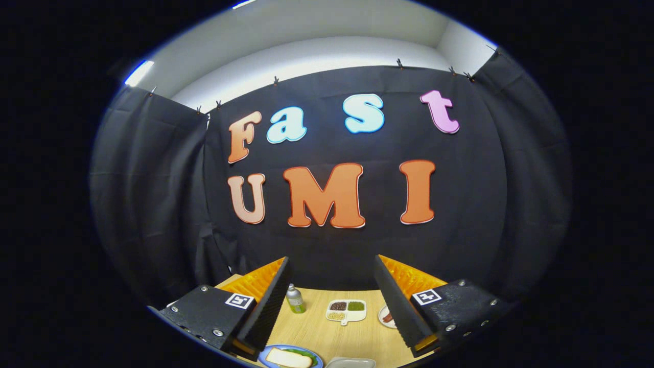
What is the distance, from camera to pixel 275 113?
850mm

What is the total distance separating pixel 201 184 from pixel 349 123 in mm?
1176

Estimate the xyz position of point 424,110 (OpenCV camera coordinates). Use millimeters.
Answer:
(458, -456, 647)

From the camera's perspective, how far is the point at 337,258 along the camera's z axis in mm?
778

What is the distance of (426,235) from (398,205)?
22.3 centimetres

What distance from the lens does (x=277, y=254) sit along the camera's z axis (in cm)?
88.9

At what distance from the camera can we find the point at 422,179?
0.661 m

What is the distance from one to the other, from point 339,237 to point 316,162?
1.388ft

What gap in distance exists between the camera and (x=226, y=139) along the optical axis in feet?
3.213

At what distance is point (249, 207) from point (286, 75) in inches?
43.82

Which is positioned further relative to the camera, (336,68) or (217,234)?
(217,234)

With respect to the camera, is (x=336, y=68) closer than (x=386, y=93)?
No

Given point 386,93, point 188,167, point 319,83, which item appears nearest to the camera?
point 386,93

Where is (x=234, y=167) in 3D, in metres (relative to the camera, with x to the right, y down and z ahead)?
(-0.634, -0.173, 0.952)

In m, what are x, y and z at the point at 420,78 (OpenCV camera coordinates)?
(0.514, -0.747, 0.653)

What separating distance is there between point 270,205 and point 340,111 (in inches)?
26.61

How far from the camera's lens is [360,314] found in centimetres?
49.5

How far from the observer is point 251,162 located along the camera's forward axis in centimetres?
90.3

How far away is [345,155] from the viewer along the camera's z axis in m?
0.743

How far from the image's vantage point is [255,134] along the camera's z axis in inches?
35.34

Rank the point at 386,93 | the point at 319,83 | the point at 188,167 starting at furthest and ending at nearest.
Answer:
the point at 188,167 → the point at 319,83 → the point at 386,93

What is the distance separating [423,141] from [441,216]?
40.2cm

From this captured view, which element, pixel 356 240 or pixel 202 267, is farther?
pixel 202 267
